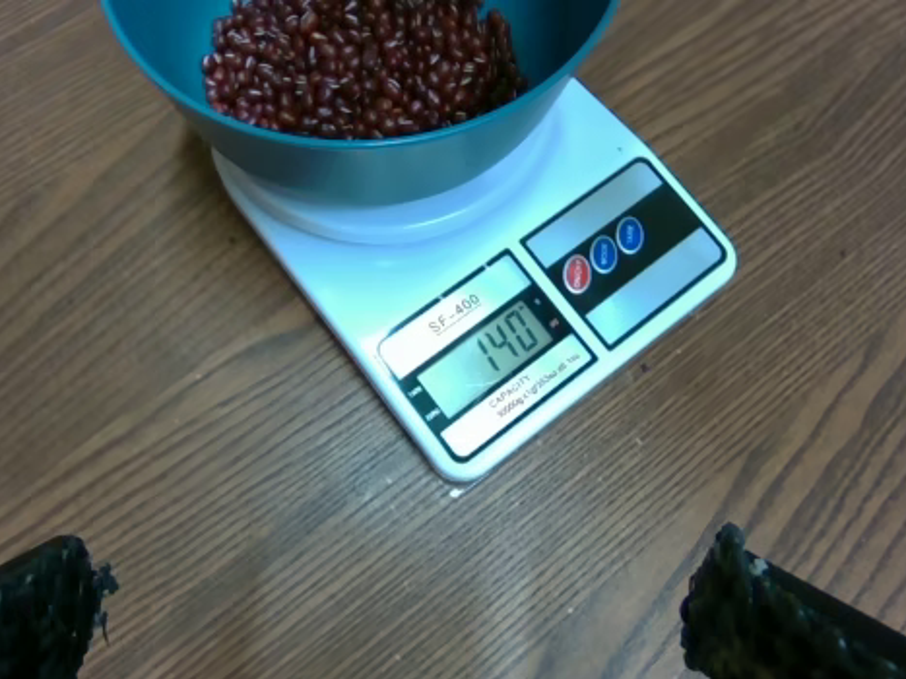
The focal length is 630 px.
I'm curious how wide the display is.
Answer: The display is roughly 2.0 cm across.
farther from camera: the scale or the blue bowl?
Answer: Between the scale and the blue bowl, the more distant from the lens is the scale.
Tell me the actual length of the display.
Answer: The overall length of the display works out to 5.0 cm.
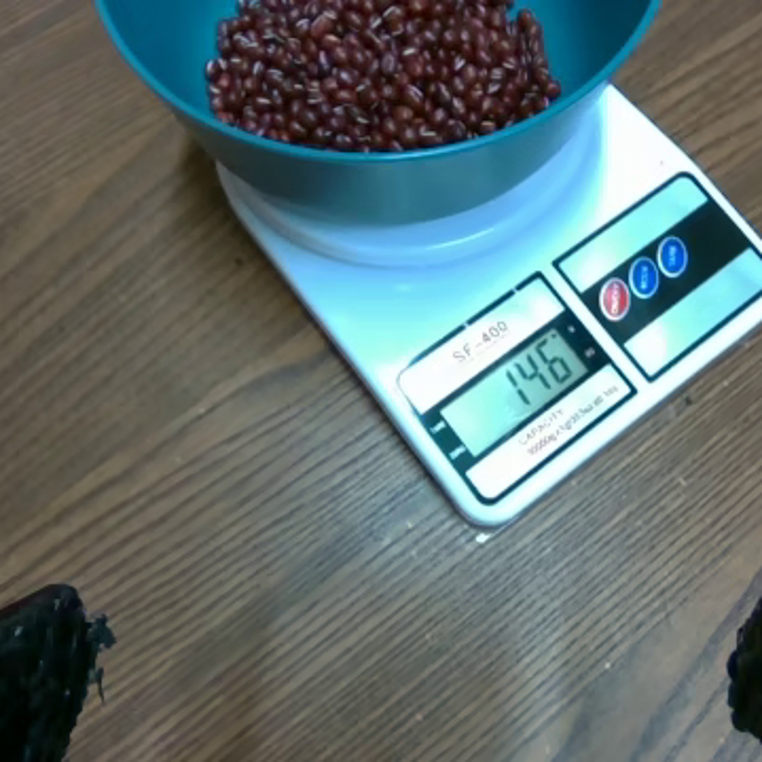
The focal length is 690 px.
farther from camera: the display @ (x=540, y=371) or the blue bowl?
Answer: Between the display @ (x=540, y=371) and the blue bowl, the more distant from the lens is the display.
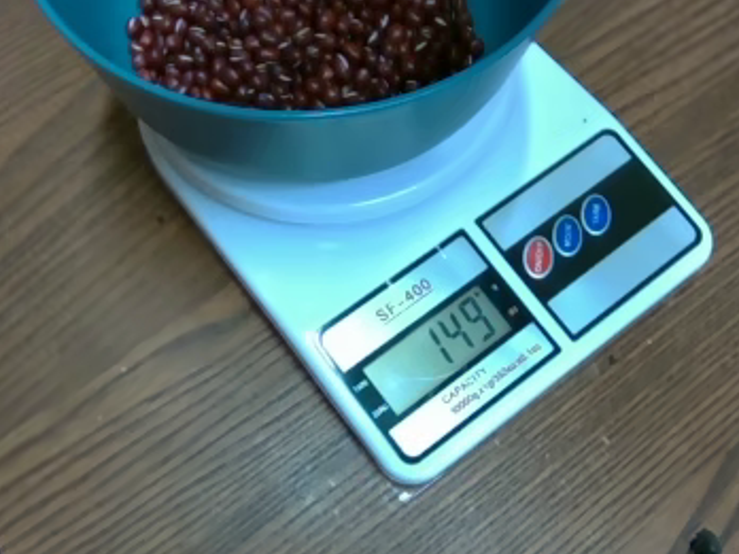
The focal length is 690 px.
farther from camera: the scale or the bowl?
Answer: Between the scale and the bowl, the more distant from the lens is the scale.
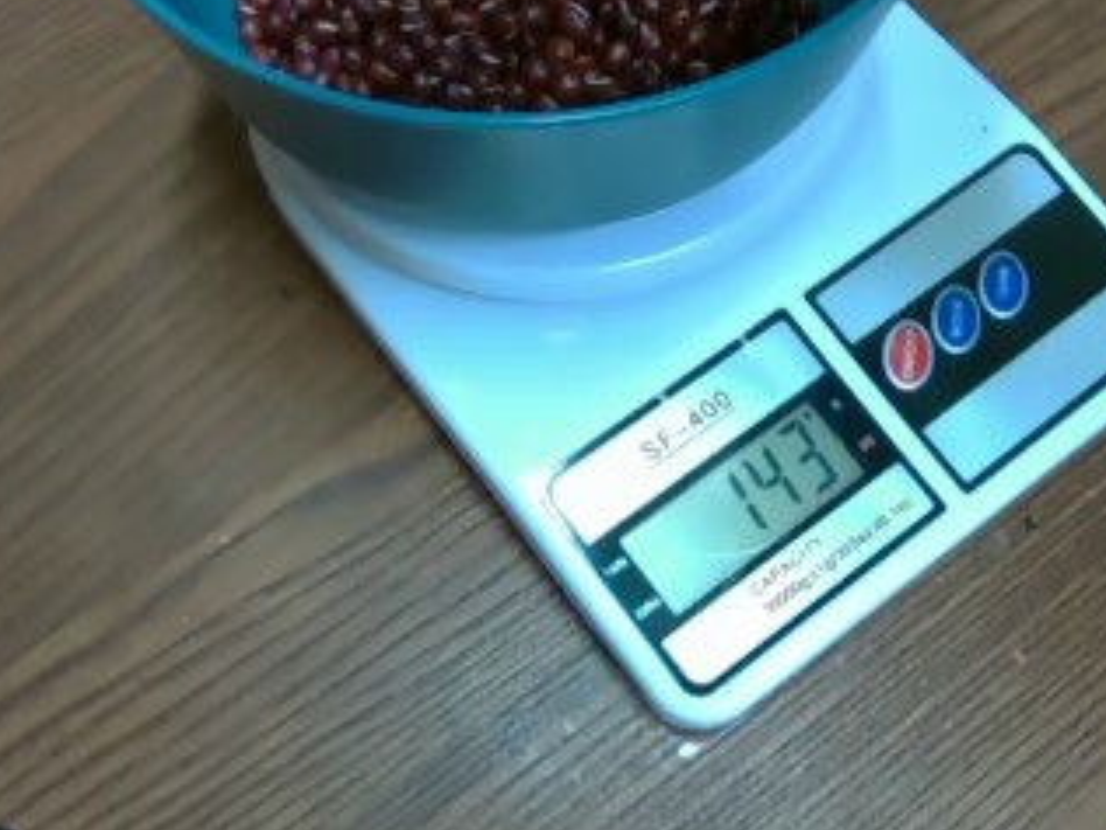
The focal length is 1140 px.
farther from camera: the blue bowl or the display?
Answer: Between the blue bowl and the display, the more distant from the lens is the display.
